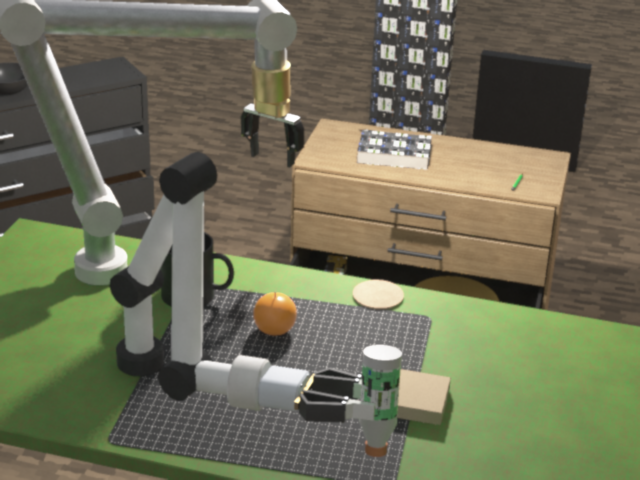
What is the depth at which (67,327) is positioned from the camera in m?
2.07

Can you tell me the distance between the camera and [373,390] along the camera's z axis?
1712 millimetres

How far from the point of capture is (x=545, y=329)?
6.931ft

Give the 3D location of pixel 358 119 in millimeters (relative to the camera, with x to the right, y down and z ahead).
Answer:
(139, -434, 4657)

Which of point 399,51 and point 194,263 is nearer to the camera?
point 194,263

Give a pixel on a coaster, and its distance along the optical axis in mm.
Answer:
[378, 294], 2177 mm

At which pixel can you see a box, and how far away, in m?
[422,396], 1.907 m

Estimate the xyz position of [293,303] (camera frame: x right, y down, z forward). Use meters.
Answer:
(-0.042, 0.101, 2.062)

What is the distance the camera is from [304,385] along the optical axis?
5.797 feet

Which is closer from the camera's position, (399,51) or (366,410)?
(366,410)

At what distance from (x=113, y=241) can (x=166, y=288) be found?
136 mm

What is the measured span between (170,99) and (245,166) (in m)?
0.60

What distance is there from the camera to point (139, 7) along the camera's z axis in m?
2.00

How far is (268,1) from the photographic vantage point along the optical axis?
2.10 metres

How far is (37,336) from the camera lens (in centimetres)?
205.0

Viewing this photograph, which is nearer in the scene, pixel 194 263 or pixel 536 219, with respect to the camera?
pixel 194 263

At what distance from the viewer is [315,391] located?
178.9cm

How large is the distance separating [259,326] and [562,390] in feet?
1.58

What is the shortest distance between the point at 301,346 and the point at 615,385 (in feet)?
1.61
